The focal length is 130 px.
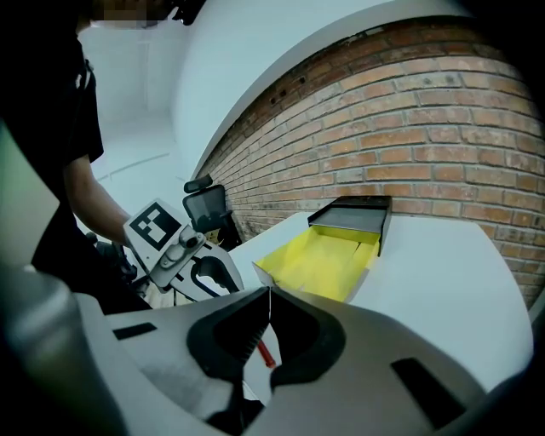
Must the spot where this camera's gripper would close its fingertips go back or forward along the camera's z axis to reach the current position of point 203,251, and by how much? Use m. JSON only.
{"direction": "forward", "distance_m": 0.082}

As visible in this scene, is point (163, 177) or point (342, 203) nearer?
point (342, 203)

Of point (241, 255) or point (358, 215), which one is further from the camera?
point (241, 255)

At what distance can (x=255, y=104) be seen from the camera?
594 millimetres

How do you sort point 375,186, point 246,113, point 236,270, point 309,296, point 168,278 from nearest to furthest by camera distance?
1. point 309,296
2. point 168,278
3. point 236,270
4. point 375,186
5. point 246,113

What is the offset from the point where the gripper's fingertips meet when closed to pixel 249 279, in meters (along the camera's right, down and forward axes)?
(-0.053, 0.094, 0.194)

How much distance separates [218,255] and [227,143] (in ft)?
3.518

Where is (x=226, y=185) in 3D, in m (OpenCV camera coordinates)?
(-0.497, -0.373, 1.289)

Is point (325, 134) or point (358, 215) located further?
point (325, 134)

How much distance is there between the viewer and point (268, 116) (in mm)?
581

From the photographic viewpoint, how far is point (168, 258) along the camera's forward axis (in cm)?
14.0

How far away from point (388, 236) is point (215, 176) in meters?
1.645

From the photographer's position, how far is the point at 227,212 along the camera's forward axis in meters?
1.033

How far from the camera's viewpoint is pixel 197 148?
114.1 centimetres

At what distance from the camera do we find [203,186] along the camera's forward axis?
4.107ft

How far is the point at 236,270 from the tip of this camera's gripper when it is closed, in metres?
0.114

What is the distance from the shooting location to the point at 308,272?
268 millimetres

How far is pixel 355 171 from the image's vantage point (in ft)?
1.386

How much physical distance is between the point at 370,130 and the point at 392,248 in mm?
383

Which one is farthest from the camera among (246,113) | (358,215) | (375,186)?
(246,113)

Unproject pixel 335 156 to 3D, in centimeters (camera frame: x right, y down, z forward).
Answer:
(25.0, -25.6, 45.3)

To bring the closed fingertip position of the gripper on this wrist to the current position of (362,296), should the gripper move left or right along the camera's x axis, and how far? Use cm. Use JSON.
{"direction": "right", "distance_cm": 15.8}

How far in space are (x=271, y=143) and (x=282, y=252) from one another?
2.016ft

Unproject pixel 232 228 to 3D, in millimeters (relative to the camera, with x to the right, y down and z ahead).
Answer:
(-362, 73, 1124)

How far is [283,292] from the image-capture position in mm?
95

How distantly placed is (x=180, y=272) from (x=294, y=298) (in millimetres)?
159

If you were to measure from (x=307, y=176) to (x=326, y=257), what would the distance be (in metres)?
0.421
